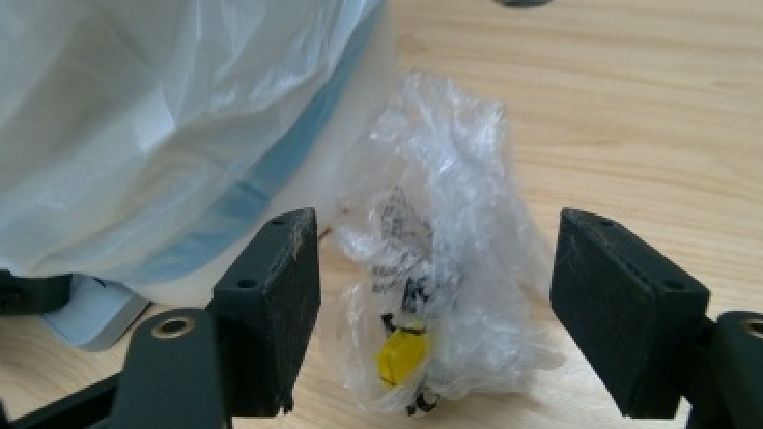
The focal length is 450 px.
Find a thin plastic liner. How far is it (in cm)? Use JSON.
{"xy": [434, 231], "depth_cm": 14.7}
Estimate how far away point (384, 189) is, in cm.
16.8
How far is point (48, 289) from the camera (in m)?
0.19
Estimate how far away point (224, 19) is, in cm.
11.2
